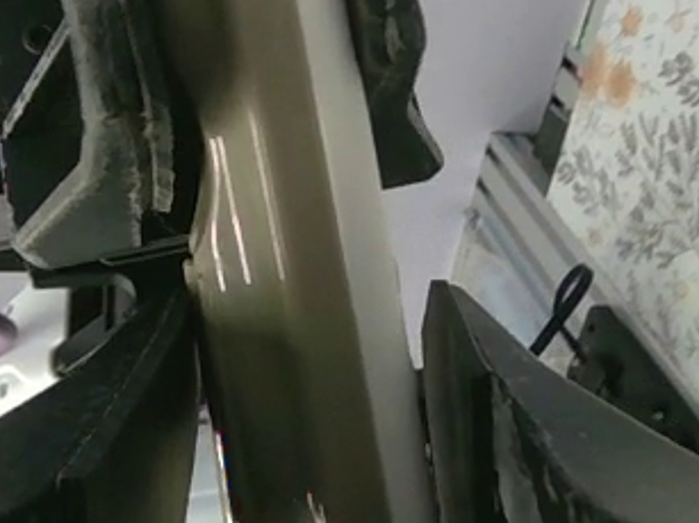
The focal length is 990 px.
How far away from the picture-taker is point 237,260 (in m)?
0.118

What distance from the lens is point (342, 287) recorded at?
108mm

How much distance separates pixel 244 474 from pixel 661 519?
74 mm

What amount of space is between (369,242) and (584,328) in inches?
20.88

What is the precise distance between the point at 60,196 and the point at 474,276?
0.681m

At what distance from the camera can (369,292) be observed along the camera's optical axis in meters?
0.109

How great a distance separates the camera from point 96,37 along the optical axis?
0.099 metres

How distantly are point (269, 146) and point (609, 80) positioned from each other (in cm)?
54.5

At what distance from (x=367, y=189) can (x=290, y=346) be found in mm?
19

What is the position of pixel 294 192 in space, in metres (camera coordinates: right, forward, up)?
(-0.006, 0.106, 0.008)

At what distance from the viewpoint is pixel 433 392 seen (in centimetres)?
13.5

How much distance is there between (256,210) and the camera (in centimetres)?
11.0

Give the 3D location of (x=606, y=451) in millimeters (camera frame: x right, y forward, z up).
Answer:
(22, 85, -16)

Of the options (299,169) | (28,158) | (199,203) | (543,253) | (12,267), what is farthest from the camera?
(543,253)

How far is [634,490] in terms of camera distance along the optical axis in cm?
7.3

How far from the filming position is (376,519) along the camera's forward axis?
109 millimetres

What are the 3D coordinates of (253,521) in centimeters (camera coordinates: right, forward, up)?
(-1.2, 13.0, -3.3)

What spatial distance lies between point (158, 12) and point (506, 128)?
0.678 meters

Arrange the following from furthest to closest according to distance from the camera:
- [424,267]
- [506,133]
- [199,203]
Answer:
1. [424,267]
2. [506,133]
3. [199,203]

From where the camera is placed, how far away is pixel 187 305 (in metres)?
0.131

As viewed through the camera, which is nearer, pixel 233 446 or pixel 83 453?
pixel 83 453

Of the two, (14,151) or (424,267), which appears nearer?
(14,151)

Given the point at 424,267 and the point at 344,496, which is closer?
the point at 344,496
